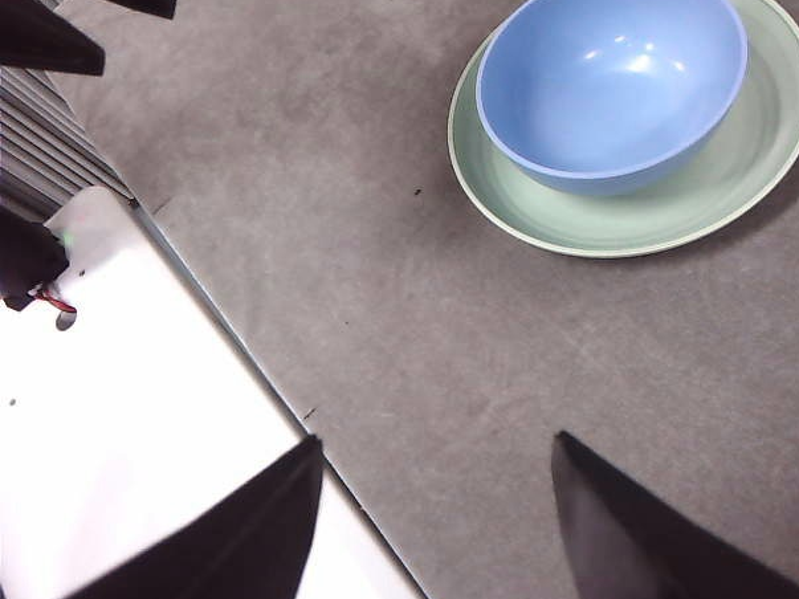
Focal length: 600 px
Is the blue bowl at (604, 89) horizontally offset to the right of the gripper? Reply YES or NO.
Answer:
YES
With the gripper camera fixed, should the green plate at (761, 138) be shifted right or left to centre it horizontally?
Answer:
left
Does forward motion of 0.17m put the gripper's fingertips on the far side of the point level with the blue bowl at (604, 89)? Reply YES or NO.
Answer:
NO
